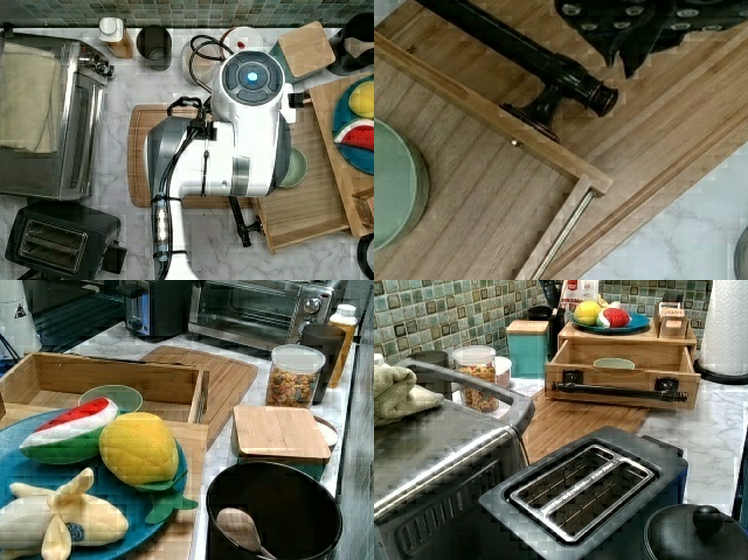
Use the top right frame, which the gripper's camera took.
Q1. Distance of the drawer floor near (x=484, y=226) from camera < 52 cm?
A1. Yes.

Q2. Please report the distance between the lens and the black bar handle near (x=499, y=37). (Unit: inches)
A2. 14.8 in.

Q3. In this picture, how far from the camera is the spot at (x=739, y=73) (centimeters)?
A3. 44.0 cm.

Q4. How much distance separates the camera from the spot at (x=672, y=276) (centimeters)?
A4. 42.8 cm.

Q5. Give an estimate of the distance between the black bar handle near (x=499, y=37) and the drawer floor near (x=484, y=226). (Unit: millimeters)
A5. 159 mm.

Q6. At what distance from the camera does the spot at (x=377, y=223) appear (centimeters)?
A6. 41.0 cm.

